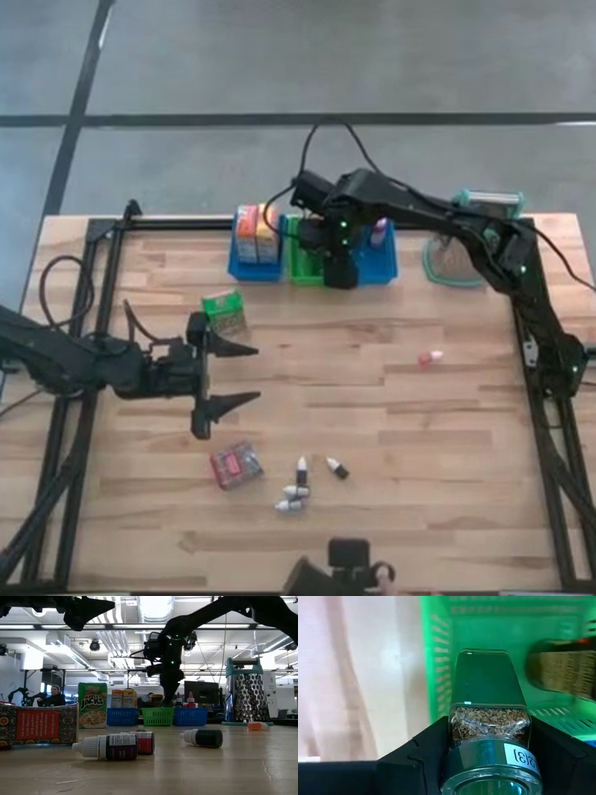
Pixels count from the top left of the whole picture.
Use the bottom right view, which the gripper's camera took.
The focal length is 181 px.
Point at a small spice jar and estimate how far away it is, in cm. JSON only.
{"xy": [489, 741], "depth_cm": 7.2}
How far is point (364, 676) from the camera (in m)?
0.163
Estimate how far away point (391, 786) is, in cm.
4.2
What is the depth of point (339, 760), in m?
0.179
